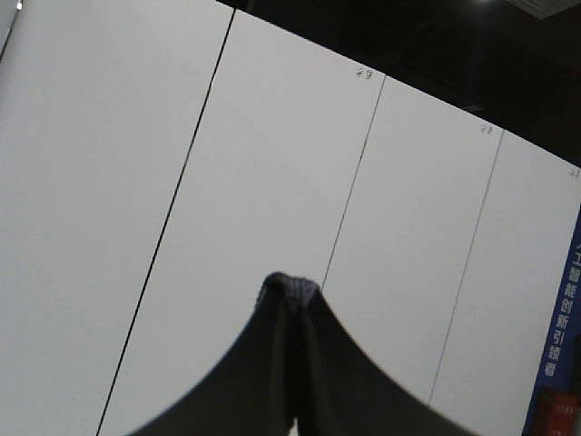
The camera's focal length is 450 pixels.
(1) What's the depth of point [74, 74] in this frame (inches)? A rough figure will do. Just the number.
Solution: 35
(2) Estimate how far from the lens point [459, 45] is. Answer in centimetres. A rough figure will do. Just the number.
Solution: 251
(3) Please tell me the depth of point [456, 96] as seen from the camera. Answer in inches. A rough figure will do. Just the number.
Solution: 104
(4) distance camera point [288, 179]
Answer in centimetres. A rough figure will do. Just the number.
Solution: 104
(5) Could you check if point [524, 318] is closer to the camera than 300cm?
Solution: Yes.
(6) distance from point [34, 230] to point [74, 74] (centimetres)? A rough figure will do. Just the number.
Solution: 32
